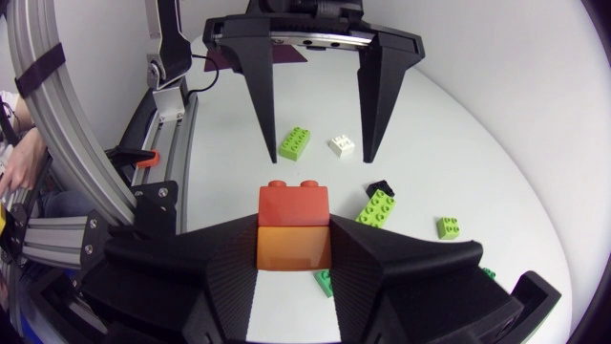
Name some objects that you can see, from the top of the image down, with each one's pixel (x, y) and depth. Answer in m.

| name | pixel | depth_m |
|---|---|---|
| lime green toy brick | [296, 141] | 0.362 |
| white toy brick | [343, 145] | 0.364 |
| black toy brick | [382, 185] | 0.312 |
| lime green toy brick | [380, 205] | 0.252 |
| lime green toy brick | [448, 228] | 0.259 |
| lime green toy brick | [323, 278] | 0.213 |

